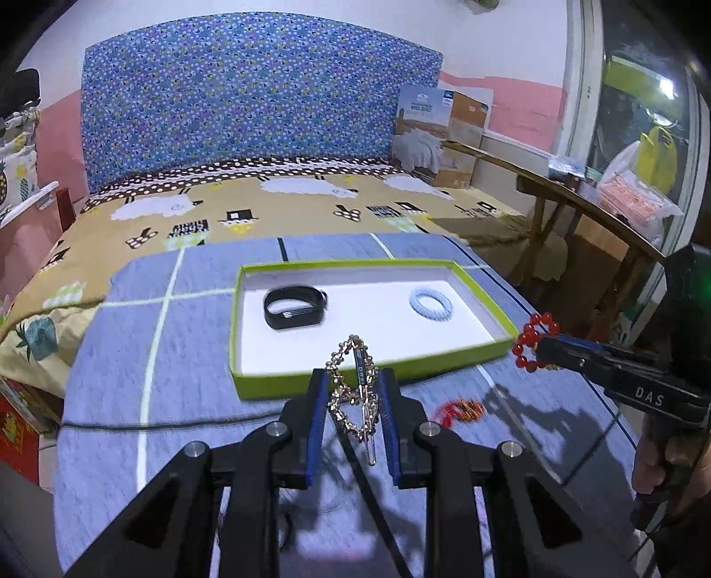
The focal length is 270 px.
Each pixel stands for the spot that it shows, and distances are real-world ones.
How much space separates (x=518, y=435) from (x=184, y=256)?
1.514 ft

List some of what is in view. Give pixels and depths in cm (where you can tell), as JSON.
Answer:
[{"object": "black band", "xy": [293, 307]}, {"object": "wooden table", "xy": [577, 200]}, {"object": "red-gold tassel charm", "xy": [460, 407], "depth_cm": 21.1}, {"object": "light blue coil hair tie", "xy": [430, 304]}, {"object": "gold chain hair clip", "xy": [355, 391]}]

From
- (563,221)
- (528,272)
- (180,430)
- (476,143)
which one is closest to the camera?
(180,430)

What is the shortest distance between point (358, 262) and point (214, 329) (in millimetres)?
180

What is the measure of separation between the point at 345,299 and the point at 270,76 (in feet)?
4.157

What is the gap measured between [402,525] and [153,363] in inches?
9.60

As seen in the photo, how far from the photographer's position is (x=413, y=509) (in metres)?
0.143

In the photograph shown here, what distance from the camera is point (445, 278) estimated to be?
0.372 m

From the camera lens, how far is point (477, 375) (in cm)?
24.7

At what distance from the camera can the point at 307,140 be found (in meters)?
1.202

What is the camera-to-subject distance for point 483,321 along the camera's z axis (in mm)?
307

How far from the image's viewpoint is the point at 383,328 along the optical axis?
0.921ft

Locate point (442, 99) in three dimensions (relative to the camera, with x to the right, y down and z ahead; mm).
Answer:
(426, -961, 957)

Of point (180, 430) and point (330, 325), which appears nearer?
point (180, 430)

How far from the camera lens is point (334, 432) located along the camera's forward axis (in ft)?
0.610

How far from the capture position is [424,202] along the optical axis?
36.94 inches

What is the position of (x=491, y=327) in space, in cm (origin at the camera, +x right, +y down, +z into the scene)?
(16.5, 2.6, 29.4)

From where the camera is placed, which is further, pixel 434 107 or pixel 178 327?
pixel 434 107
